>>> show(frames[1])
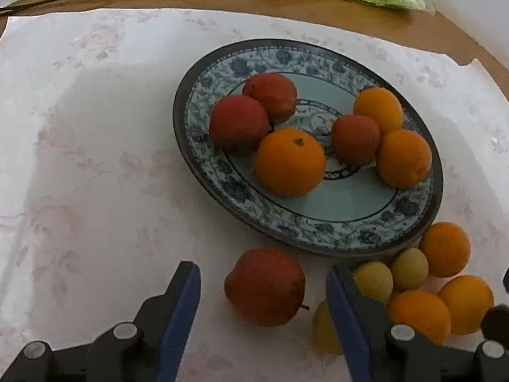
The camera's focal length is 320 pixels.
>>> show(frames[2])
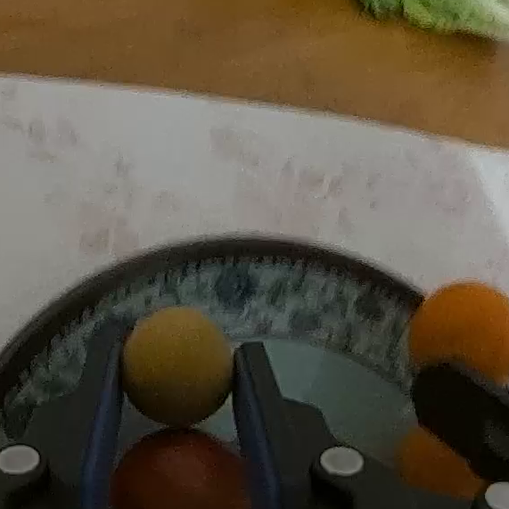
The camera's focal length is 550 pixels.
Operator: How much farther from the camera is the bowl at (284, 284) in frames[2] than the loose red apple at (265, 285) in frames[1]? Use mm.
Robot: 47 mm.
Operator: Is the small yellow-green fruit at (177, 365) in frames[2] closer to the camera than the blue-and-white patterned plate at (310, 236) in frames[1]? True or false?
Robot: True.
